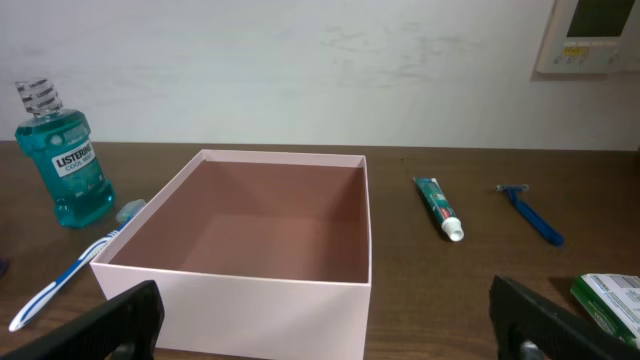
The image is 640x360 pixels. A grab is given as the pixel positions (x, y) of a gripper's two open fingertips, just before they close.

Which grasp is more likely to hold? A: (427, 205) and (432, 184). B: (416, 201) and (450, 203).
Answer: B

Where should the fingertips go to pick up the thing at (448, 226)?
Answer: [[415, 211], [463, 217]]

